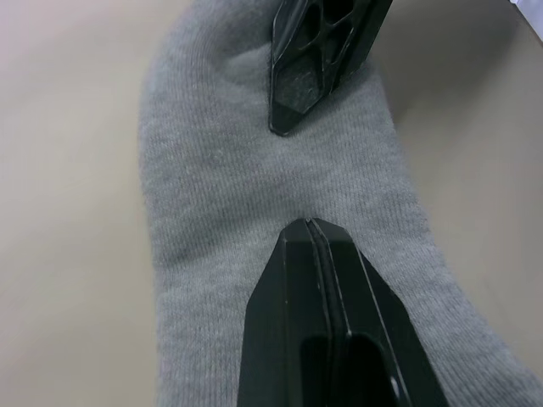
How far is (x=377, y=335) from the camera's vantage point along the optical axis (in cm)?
5.7

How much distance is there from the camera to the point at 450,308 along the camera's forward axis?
0.258ft

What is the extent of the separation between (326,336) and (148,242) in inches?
2.28

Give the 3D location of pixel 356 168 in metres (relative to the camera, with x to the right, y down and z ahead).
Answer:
(0.026, -0.010, 0.100)

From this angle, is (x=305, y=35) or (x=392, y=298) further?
(x=305, y=35)

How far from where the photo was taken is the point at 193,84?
0.335 feet

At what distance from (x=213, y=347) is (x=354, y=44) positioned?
88 millimetres

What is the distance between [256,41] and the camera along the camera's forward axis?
109 mm

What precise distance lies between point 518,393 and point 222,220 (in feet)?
0.25

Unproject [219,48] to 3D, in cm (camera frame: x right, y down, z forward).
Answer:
(-1.6, -5.0, 10.9)

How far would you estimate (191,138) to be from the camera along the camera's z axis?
9.7 centimetres

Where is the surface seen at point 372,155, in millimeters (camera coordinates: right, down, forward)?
(31, -14, 100)

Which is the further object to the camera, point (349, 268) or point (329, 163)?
point (329, 163)

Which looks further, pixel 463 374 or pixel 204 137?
pixel 204 137

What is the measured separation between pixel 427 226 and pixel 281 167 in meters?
0.04

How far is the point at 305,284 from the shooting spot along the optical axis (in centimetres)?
6.6

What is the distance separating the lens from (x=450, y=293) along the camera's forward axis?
8.1 centimetres

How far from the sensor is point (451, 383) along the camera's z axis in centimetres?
7.0

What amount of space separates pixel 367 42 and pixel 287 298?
0.08 m

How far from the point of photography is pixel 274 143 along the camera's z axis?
103 mm

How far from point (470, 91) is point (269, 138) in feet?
0.24
